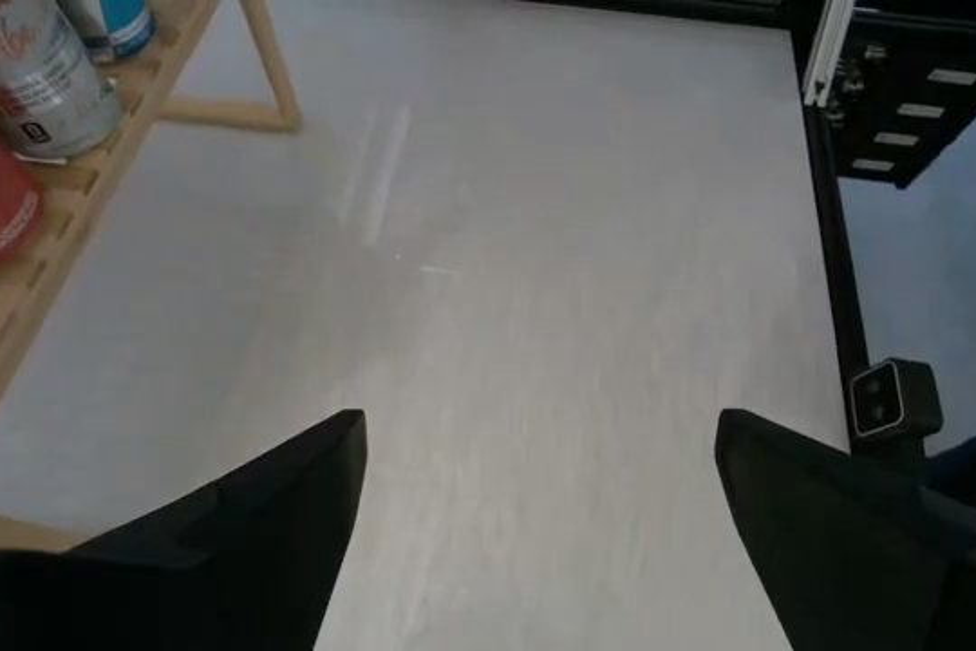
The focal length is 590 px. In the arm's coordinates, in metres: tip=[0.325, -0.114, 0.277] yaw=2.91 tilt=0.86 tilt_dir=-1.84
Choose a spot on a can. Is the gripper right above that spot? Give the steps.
Can: at (4, 46)
Where the gripper would land: (479, 591)
Offset right in the image ≈ -0.203 m
Offset up in the image ≈ 0.179 m
Image right, in the arm's axes = (cos(yaw), sin(yaw)) = (cos(2.91), sin(2.91)) = (-0.973, 0.230)
Image up, in the arm's axes = (-sin(yaw), cos(yaw)) = (-0.230, -0.973)
Move = offset right × image right + offset up × image up = -0.203 × (-0.973, 0.230) + 0.179 × (-0.230, -0.973) = (0.156, -0.221) m
Goal = tip + move = (0.325, -0.114) + (0.156, -0.221) = (0.481, -0.335) m
Length of the move = √(0.156² + (-0.221)²) = 0.271 m
Lined up (within 0.02 m)? 0.271 ≥ 0.02, so no
